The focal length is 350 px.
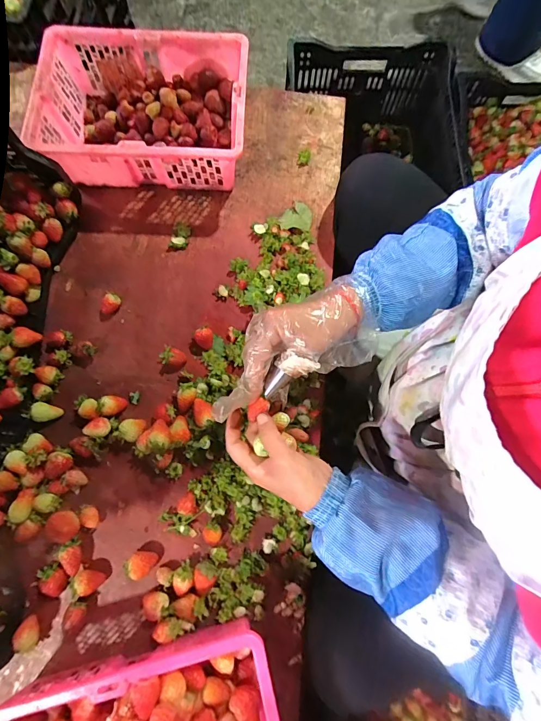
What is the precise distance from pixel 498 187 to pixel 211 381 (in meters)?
0.367

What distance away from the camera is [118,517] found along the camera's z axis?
42.7cm

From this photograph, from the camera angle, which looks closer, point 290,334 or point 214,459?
point 290,334

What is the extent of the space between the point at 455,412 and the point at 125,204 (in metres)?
0.518

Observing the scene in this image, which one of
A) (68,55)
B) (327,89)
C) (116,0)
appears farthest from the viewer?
(327,89)

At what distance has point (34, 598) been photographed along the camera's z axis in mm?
405

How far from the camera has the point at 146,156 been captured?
0.452 metres

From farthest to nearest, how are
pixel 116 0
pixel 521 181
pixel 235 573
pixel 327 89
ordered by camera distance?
pixel 327 89 > pixel 116 0 > pixel 235 573 > pixel 521 181

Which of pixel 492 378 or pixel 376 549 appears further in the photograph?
pixel 376 549

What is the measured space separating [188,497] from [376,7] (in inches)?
62.35

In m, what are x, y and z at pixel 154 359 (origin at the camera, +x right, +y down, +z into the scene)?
(-0.154, -0.002, 0.470)

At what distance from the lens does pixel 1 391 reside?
44.2 centimetres

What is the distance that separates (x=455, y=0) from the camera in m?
1.056

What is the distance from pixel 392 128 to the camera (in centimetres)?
101.4

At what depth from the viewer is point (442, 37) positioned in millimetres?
1174

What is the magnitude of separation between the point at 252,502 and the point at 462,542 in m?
0.223

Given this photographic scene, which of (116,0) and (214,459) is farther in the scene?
(116,0)

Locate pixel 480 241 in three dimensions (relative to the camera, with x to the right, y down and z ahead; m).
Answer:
(0.207, -0.118, 0.347)

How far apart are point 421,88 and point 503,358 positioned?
3.363ft

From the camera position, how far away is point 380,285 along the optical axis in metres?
0.339

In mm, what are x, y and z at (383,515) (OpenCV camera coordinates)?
(97, 134, 304)

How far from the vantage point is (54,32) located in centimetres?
47.2

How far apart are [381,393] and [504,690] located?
31.5 centimetres
